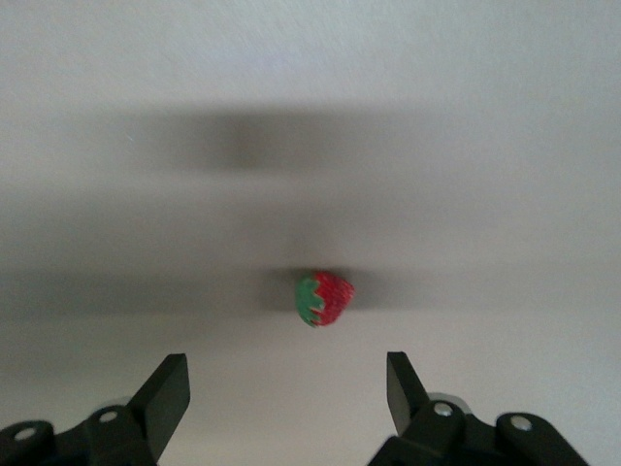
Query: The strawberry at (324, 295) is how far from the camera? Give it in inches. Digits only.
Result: 8.2
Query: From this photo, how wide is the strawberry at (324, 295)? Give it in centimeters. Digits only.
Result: 3.0
